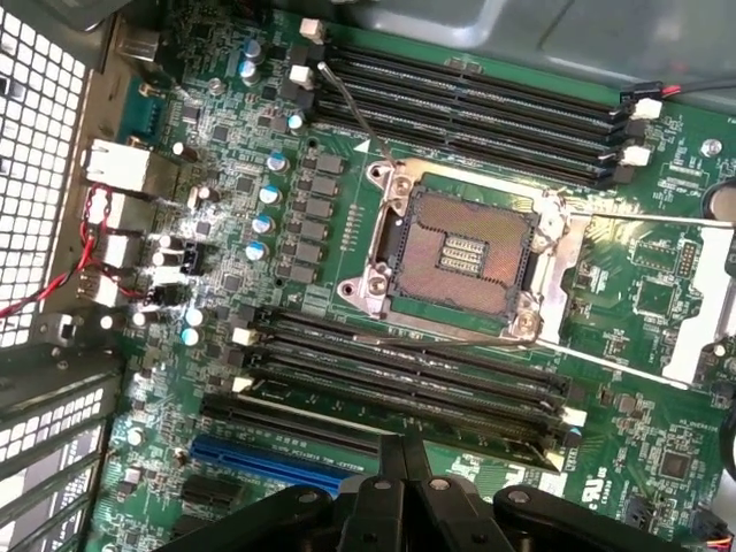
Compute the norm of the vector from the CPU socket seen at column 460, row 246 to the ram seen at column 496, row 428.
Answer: 8.7 centimeters
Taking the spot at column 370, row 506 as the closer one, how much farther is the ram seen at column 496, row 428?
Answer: 11.8 centimeters
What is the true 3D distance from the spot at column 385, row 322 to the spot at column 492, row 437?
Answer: 7.1 centimeters
